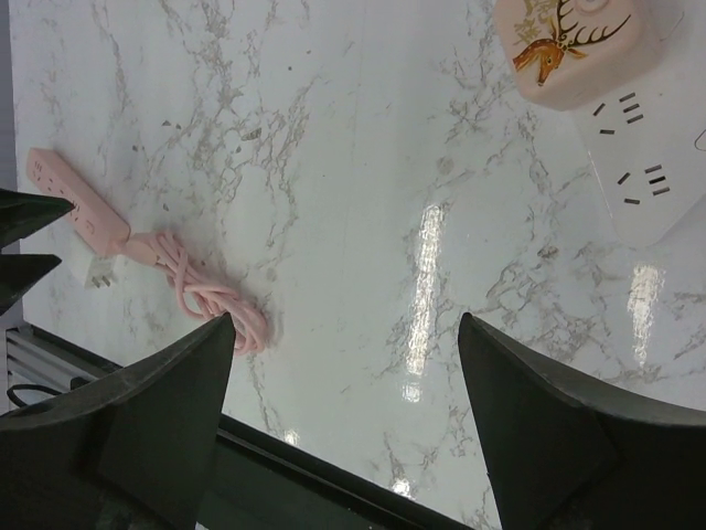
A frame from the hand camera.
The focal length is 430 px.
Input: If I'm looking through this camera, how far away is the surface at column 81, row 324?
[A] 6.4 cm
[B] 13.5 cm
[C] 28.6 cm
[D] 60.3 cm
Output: D
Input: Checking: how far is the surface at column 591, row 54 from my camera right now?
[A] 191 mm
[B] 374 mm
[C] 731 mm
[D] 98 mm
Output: A
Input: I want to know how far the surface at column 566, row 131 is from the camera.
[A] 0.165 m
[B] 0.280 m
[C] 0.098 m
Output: B
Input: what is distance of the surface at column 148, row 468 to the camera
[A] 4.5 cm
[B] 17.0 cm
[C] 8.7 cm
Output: C
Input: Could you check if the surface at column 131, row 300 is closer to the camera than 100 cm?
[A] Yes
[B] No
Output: A
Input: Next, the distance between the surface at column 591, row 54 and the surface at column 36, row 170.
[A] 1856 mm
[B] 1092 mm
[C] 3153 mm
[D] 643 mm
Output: D
